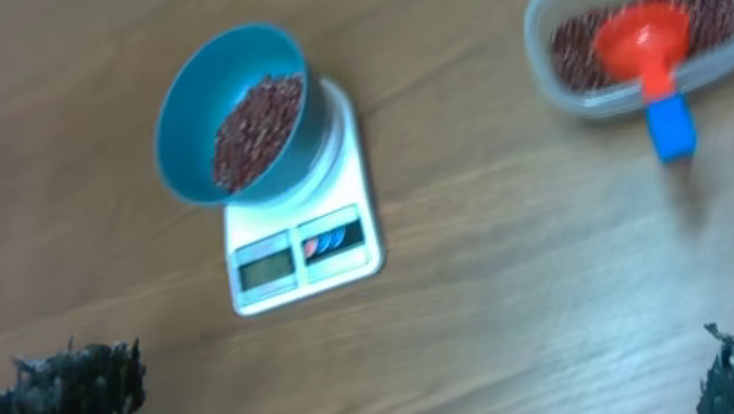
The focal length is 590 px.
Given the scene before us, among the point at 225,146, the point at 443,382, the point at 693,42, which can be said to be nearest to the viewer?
the point at 693,42

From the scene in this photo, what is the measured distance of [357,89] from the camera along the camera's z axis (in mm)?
581

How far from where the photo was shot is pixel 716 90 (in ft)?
1.331

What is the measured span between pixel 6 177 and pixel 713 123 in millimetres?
877

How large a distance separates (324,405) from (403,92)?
0.940ft

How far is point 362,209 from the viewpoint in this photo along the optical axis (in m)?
0.514

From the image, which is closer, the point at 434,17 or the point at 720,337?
the point at 720,337

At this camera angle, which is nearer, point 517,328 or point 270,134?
point 517,328

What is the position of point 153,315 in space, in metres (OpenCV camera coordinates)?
(-0.217, 0.111, 0.636)

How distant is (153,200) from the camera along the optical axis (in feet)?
2.253

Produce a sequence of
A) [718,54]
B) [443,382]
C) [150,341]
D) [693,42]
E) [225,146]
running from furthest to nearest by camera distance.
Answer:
[150,341] → [225,146] → [443,382] → [693,42] → [718,54]

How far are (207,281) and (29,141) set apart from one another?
0.426 meters

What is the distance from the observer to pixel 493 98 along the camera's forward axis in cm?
50.0

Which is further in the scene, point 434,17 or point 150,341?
point 150,341

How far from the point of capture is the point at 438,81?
1.751ft

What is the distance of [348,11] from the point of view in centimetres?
61.6

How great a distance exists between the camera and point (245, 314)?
0.558 m

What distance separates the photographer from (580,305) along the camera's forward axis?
16.52 inches

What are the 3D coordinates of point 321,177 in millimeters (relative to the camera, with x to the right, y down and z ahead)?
(-40, -27, 531)

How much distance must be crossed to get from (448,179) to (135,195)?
1.293 ft

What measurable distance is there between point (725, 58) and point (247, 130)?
40.2 cm

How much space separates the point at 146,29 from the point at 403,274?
0.524 m

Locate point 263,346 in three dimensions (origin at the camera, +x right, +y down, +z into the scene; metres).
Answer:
(-0.092, 0.126, 0.554)
